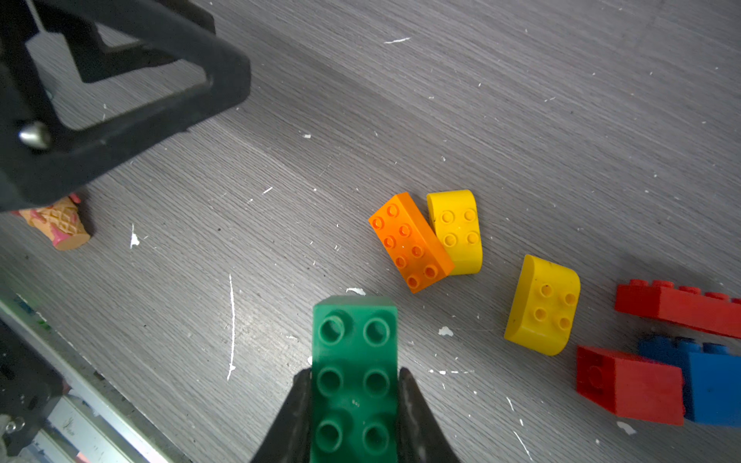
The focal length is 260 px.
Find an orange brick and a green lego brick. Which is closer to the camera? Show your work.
Orange brick: at (420, 257), depth: about 18.2 cm
Green lego brick: at (353, 346), depth: about 9.2 cm
Comparison: 9.2 < 18.2
Closer to the camera: green lego brick
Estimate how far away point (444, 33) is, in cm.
23.4
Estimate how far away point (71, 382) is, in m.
0.222
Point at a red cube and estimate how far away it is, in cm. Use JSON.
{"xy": [631, 384], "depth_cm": 15.8}
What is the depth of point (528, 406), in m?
0.190
